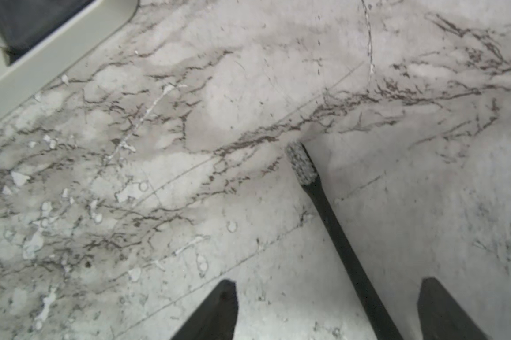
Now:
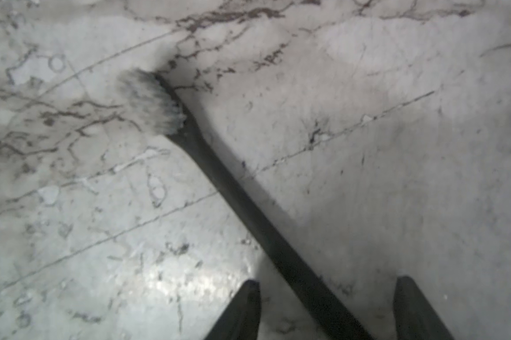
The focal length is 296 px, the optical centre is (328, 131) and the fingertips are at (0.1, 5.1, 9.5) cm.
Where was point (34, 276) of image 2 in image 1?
[122, 336]
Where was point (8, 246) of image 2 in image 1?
[107, 314]
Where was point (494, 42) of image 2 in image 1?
[416, 138]
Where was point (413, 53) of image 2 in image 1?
[362, 152]
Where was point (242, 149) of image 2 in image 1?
[256, 230]
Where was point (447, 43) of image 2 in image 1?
[384, 143]
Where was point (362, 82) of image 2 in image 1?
[332, 175]
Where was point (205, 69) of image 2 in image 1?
[231, 179]
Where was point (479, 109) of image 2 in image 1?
[413, 185]
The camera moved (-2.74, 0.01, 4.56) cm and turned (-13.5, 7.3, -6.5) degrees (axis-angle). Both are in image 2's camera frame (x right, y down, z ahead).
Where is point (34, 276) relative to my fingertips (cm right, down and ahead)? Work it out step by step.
In image 1: (122, 336)
Lens distortion: small, but non-square pixels can throw off triangulation
Depth by eye: about 9.8 cm
Right of the camera: about -9.7 cm
Down from the camera: about 4.5 cm
From the fingertips = (right, down, depth) - fingertips = (-9.7, 4.5, 9.8) - (0.1, 5.1, 9.5) = (-9.8, -0.6, 0.3) cm
If I closed now, would that point be between the fingertips? no
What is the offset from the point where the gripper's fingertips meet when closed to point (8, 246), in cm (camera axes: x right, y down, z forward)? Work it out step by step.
In image 1: (107, 314)
Lens distortion: small
Corrected for the turn = (107, 314) rotated by (13.5, -7.3, 6.5) degrees = (54, 215)
Shift in x = 54 - 8 = 46 px
Pixels from centre = 54 - 328 = -274 px
Depth = (focal length * move right - pixels from centre * move ahead) / shift = (296 * (-2.74) - (-274) * 4.56) / 46 = (-811.04 - (-1249.44)) / 46 = 438.4 / 46 = 9.5 cm
Right of the camera: about -10.3 cm
Down from the camera: about 3.5 cm
From the fingertips = (right, down, depth) - fingertips = (-10.3, 3.5, 9.5) - (0.1, 5.1, 9.5) = (-10.4, -1.6, 0.0) cm
If I closed now, would that point be between the fingertips? no
